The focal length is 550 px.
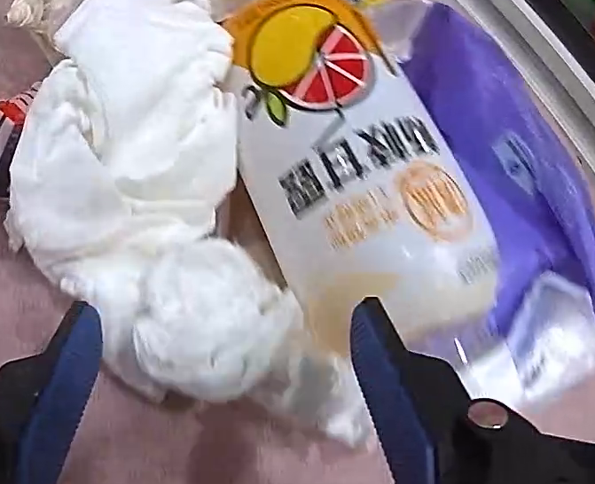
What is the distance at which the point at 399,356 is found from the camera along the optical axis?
0.098 metres

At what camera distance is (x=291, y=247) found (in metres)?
0.147

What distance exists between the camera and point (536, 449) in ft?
0.239

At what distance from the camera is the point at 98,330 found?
0.366 ft

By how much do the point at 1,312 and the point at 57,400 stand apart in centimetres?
6.7

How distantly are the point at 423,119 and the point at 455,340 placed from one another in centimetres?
6.1

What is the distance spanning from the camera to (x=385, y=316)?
109mm

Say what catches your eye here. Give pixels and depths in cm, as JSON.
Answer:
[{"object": "crumpled white tissue", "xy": [137, 188], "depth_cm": 13.5}]

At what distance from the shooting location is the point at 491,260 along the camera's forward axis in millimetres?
139

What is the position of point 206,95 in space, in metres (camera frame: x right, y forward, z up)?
(-0.025, 0.144, 0.040)

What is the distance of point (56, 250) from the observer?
124 millimetres

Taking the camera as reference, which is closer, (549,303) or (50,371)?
(50,371)

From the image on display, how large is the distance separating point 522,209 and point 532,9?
0.445 meters

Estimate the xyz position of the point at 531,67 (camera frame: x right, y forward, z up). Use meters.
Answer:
(0.268, 0.550, 0.185)

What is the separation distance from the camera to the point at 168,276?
0.131 meters

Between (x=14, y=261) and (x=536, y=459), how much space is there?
0.467 ft

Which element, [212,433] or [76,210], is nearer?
[76,210]

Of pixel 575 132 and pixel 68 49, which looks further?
pixel 575 132
